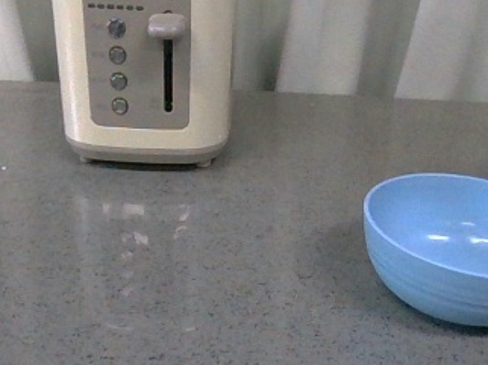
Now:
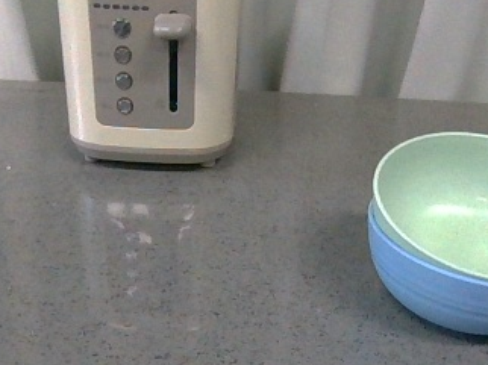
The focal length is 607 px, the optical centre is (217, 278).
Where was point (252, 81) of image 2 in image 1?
[248, 80]
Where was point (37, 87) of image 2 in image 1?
[32, 87]
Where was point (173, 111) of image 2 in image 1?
[168, 111]
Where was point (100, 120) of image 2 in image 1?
[95, 120]
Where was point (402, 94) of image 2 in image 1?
[398, 94]
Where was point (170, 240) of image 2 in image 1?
[165, 240]
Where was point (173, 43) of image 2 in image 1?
[168, 43]
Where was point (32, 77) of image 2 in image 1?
[27, 78]
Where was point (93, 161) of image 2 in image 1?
[88, 161]
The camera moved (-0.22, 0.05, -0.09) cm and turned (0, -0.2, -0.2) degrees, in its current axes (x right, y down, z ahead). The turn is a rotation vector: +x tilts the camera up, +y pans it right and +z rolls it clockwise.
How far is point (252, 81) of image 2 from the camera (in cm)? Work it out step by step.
Same point in image 1: (248, 80)
Lens distortion: small
Corrected for the turn = (248, 80) rotated by (0, 0.2, 0.2) degrees = (251, 80)
Disparity in x = 251 - 252 = -1 px, too small to triangulate
Depth ≈ 77.7 cm
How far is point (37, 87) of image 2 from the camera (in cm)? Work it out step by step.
Same point in image 1: (32, 87)
Lens distortion: small
Corrected for the turn = (32, 87) rotated by (0, 0.2, 0.2) degrees = (35, 87)
Disparity in x = 35 - 37 = -2 px, too small to triangulate
Depth ≈ 75.6 cm
